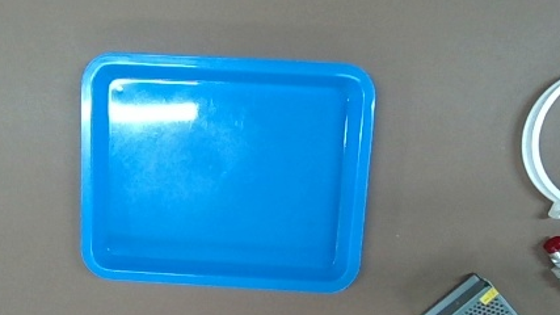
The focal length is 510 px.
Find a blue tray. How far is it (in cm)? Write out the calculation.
Location: (226, 166)
Endpoints: (82, 163), (367, 180)
Span in the image = sqrt((367 - 82)**2 + (180 - 163)**2) = 286 px
Real span ~ 33.4 cm
Depth = focal length * real span / span in the image = 510 * 33.4 / 286 = 59.6 cm
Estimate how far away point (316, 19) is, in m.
0.59
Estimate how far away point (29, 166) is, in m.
0.62
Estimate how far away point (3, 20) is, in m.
0.59
